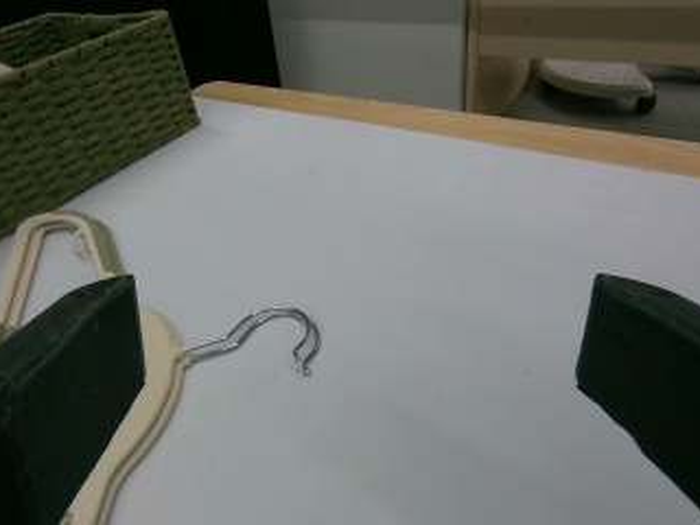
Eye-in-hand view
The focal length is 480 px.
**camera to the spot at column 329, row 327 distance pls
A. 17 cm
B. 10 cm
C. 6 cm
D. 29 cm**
D

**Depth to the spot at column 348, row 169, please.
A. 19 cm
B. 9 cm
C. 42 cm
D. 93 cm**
C

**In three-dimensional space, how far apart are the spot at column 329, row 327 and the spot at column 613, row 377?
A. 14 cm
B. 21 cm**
B

